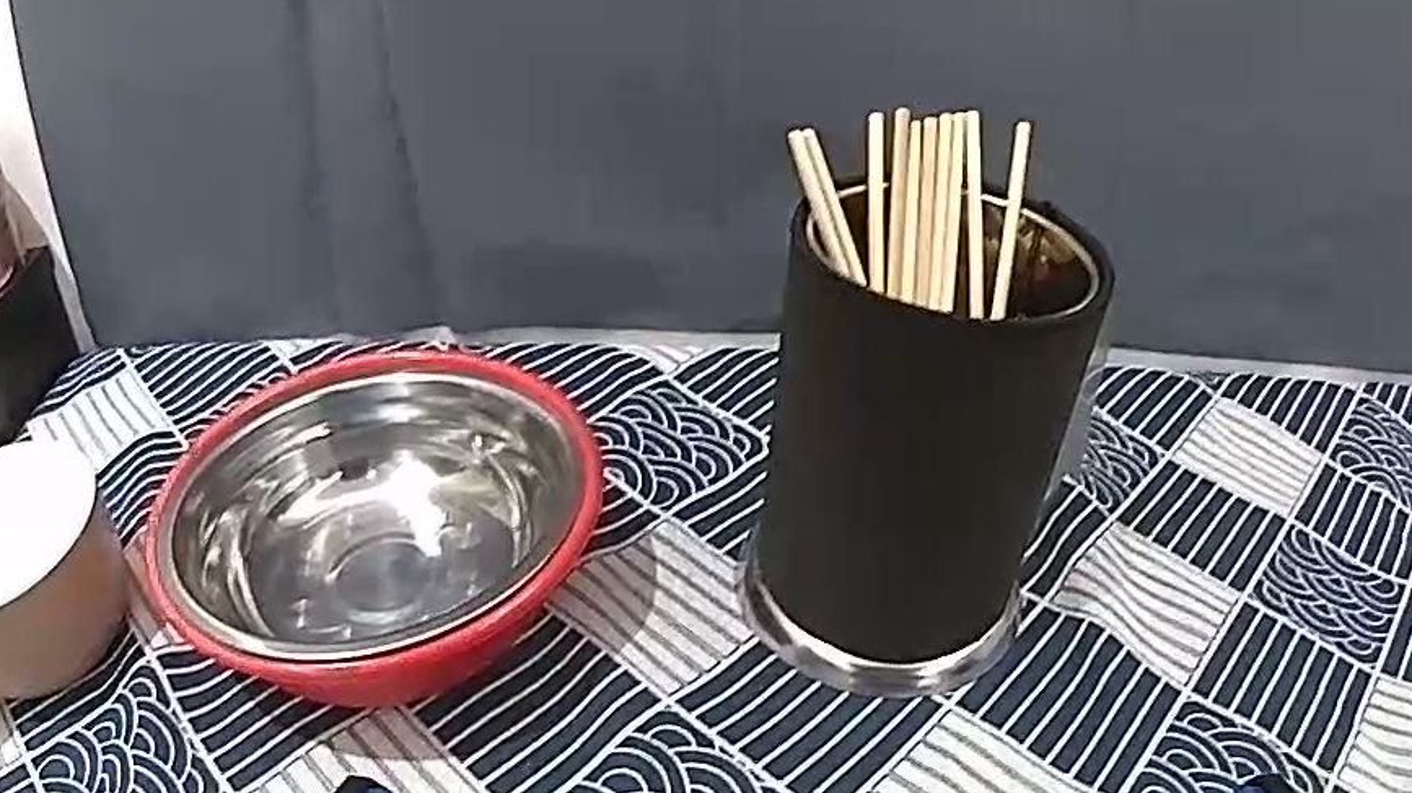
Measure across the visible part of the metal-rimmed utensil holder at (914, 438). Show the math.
Physical size: about 9.8 cm
Edge pixels: (772, 424), (1056, 462)
Size in pixels = sqrt((1056 - 772)^2 + (462 - 424)^2) = 287 px
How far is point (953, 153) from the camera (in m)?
0.349
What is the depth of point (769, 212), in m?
0.494
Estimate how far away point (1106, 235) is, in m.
0.517
